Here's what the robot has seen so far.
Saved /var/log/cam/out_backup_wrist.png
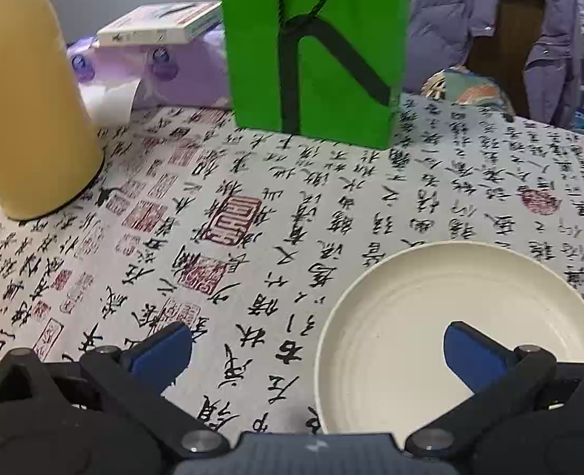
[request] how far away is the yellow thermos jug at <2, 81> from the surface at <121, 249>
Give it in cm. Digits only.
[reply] 19
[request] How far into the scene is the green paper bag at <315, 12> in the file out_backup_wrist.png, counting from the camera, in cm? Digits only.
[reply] 32
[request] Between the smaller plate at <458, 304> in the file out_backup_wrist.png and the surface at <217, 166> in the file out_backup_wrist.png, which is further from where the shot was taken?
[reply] surface at <217, 166> in the file out_backup_wrist.png
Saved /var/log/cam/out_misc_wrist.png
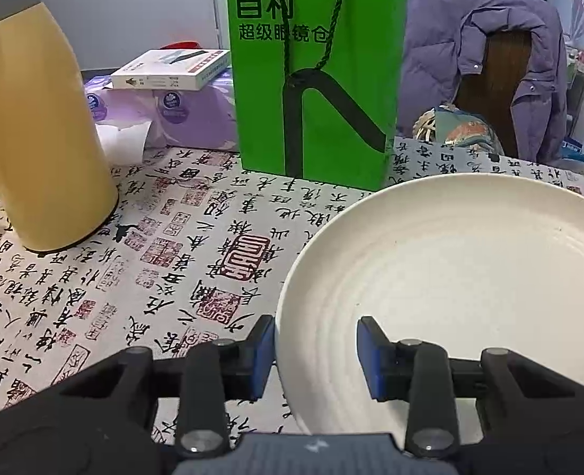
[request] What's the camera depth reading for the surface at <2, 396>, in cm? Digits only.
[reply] 26
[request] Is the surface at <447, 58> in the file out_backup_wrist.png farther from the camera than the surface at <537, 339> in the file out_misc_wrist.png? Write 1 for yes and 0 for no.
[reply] 1
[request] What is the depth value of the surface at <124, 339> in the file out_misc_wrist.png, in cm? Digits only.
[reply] 31
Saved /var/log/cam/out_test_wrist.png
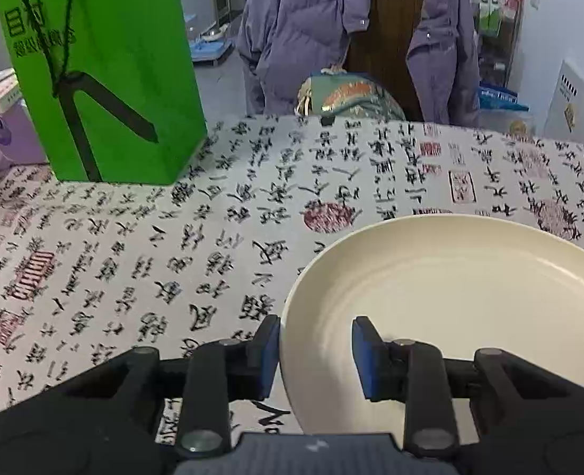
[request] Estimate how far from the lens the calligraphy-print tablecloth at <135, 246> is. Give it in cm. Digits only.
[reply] 34
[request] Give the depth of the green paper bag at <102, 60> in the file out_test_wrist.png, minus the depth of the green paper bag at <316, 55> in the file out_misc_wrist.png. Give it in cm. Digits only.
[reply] -6
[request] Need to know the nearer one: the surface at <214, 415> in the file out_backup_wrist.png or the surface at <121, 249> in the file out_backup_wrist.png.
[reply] surface at <214, 415> in the file out_backup_wrist.png
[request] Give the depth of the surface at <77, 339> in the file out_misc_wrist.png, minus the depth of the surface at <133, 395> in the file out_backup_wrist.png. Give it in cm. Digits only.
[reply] 23
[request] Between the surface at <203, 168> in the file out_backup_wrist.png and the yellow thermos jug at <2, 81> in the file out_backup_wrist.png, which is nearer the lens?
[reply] yellow thermos jug at <2, 81> in the file out_backup_wrist.png
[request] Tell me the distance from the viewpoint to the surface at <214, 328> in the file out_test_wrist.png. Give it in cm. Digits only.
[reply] 28
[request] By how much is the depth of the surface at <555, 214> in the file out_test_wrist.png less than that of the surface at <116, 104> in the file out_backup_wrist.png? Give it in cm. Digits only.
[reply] 12
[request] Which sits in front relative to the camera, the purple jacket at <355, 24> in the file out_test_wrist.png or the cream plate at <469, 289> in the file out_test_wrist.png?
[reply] cream plate
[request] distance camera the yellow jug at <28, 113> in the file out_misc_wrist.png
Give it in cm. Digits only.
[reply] 30
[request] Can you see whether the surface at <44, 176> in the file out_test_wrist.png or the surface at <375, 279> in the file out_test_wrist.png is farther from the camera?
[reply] surface at <44, 176> in the file out_test_wrist.png
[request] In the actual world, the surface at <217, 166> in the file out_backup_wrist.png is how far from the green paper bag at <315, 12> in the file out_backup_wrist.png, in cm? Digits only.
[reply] 18
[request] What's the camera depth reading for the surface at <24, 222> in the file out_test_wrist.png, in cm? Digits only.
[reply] 37
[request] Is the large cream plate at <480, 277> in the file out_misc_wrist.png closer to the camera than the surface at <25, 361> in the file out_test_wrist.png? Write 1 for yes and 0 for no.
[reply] 1
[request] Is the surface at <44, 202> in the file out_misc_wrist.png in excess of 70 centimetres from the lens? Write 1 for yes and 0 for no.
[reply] 0
